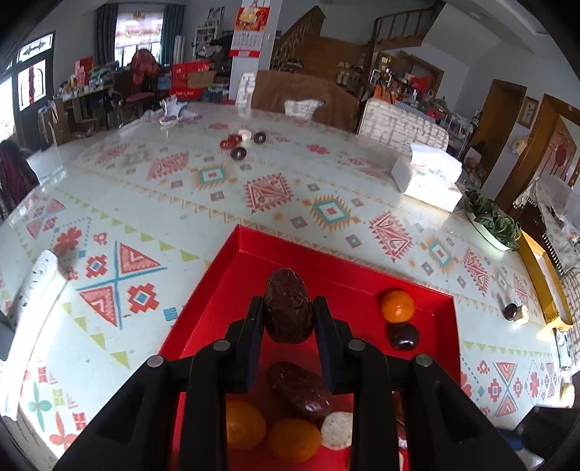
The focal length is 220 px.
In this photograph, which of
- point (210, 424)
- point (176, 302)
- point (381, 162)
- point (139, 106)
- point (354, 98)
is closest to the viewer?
point (210, 424)

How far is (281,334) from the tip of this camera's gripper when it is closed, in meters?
0.030

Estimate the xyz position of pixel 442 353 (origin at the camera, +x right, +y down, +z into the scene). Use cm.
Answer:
(15.1, 10.7, 16.1)

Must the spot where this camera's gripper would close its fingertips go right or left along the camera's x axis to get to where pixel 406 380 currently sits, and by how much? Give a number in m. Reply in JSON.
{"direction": "right", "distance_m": 0.042}

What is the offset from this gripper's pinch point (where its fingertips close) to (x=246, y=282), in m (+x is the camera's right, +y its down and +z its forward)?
(-0.038, -0.001, 0.068)

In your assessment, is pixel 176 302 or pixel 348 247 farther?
pixel 348 247

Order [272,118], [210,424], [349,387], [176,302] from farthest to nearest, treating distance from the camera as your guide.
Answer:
1. [272,118]
2. [176,302]
3. [349,387]
4. [210,424]

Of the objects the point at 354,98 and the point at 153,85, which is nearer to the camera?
the point at 354,98

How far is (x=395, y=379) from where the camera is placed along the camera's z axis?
0.203 feet

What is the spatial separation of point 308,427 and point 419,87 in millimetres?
3403

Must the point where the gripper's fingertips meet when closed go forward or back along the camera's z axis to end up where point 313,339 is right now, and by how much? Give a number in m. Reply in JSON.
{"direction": "forward", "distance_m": 0.041}

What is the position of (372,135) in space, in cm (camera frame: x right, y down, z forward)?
(32.7, -42.9, 76.1)

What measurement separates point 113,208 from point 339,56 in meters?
4.149

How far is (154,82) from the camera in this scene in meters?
2.147

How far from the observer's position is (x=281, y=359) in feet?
0.511

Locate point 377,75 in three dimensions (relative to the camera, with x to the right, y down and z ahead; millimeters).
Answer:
(1063, -2041, 1965)

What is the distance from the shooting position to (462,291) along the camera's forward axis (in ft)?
0.785

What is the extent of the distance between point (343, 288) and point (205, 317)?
0.130m

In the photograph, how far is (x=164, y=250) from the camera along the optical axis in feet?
0.677

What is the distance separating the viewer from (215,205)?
0.871ft

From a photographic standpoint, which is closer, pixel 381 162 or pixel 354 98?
pixel 381 162

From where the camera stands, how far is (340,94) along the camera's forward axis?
2.281 feet

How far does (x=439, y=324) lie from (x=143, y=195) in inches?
15.73

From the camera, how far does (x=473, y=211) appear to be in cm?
37.7

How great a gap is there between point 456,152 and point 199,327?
14.224 ft

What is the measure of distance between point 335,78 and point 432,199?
11.396 ft

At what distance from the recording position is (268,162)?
36.6 cm
